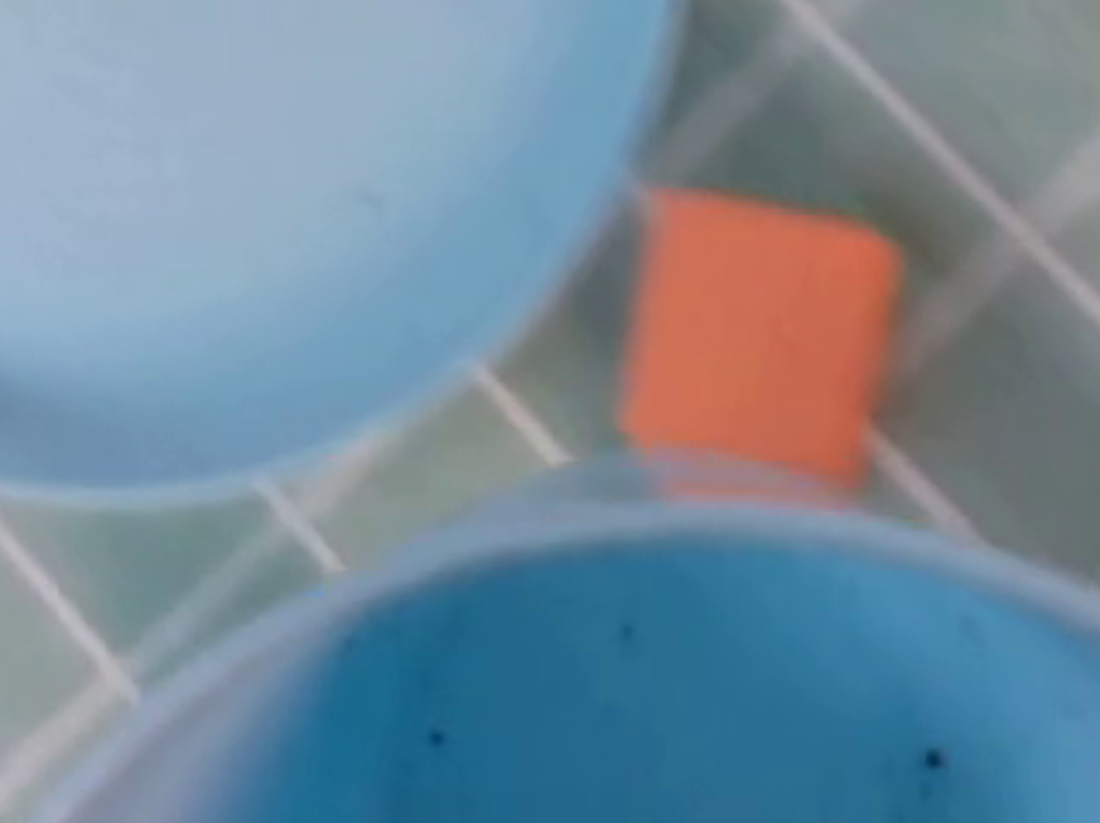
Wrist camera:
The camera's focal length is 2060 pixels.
1. What does the orange cube measure across, in cm?
4.0 cm
